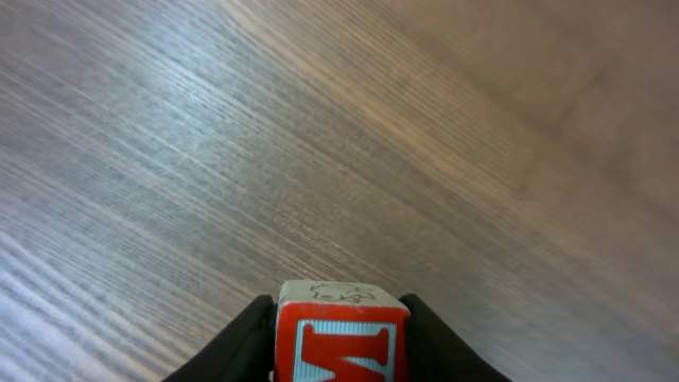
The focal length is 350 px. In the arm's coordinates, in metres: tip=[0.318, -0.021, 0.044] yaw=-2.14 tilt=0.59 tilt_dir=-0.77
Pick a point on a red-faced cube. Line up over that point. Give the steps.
Red-faced cube: at (341, 344)
Spot straight below the gripper: (337, 313)
Gap right in the image: about -0.001 m
Gap up in the image: about -0.002 m
Image right, in the arm's axes = (cos(yaw), sin(yaw)) = (cos(-2.14), sin(-2.14)) = (-0.539, -0.842)
Image up, in the arm's axes = (-sin(yaw), cos(yaw)) = (0.842, -0.539)
Move = gap right * image right + gap up * image up = -0.001 * (-0.539, -0.842) + (-0.002) * (0.842, -0.539) = (-0.001, 0.002) m
Target = tip + move = (0.318, -0.021) + (-0.001, 0.002) = (0.317, -0.019) m
Distance to move = sqrt((-0.001)^2 + 0.002^2) = 0.002 m
Lined up before the move (within 0.02 m)? 0.002 < 0.02, so yes
